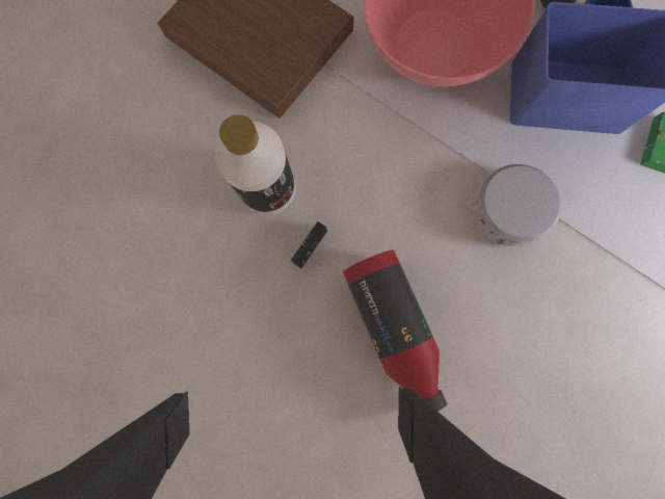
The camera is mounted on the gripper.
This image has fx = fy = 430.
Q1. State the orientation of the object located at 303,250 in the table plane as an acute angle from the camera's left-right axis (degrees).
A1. 56

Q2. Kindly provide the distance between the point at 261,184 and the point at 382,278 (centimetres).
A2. 14.6

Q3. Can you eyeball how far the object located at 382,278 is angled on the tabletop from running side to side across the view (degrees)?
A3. 67

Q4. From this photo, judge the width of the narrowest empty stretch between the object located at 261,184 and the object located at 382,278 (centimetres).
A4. 10.1

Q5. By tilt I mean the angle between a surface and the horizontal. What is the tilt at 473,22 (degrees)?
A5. 45

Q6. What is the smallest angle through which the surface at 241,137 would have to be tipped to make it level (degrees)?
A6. 0

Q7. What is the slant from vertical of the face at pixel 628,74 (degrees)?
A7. 0

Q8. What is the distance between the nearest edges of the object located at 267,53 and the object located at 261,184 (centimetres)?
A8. 5.4

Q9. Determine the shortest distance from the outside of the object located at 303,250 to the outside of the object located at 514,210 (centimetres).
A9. 16.3

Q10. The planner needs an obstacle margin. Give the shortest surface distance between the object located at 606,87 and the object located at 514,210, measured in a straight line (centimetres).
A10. 6.0

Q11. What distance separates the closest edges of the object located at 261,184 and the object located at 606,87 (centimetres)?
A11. 26.1

